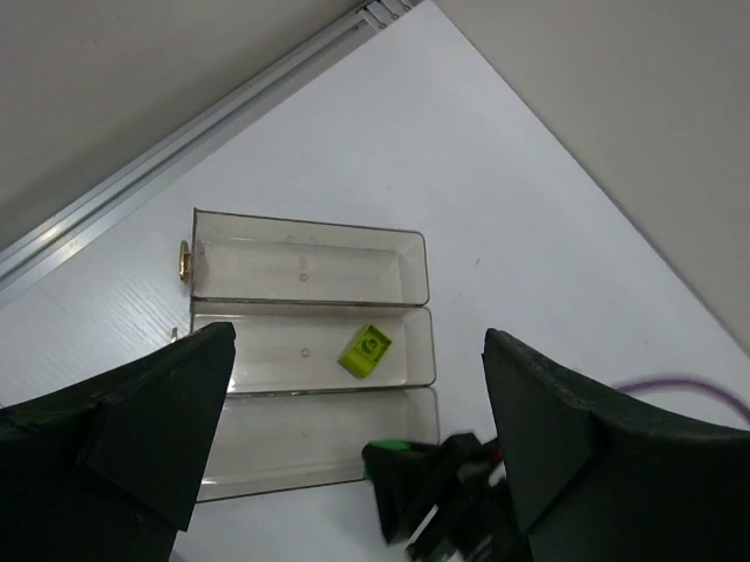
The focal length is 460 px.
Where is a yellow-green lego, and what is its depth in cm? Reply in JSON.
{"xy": [360, 357], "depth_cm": 46.9}
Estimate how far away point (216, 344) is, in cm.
13.4
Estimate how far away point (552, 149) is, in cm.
67.4
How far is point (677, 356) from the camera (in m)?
0.68
